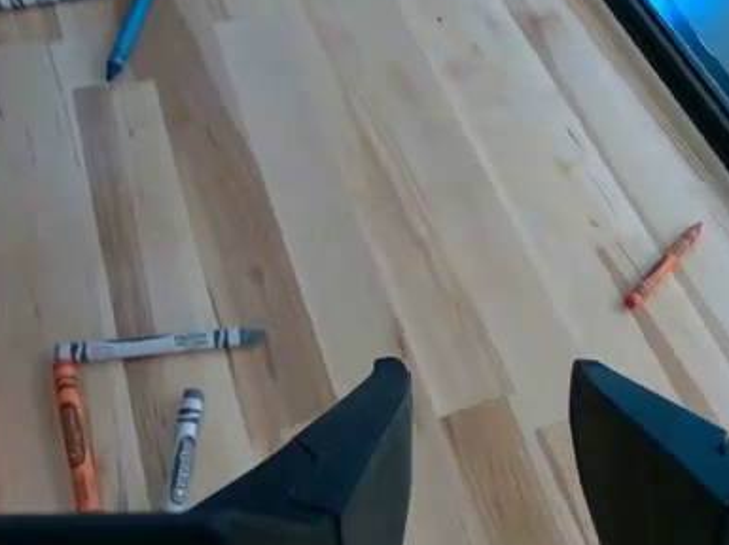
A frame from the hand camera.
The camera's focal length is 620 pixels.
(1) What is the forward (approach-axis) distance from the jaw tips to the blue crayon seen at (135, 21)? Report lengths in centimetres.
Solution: Approx. 31.6 cm.
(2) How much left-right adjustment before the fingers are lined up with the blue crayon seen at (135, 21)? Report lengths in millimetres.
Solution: 204 mm left.
